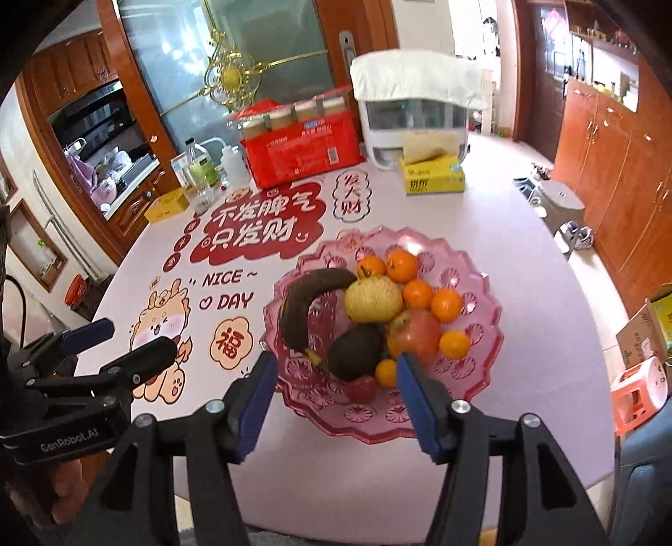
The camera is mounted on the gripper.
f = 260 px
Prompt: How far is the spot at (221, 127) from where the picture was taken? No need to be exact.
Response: ~66 centimeters

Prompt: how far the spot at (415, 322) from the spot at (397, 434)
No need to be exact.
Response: ~12 centimeters

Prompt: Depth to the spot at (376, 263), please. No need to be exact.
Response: ~33 centimeters

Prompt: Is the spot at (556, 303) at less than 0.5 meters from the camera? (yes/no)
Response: Yes

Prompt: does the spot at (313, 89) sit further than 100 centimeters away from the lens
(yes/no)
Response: No

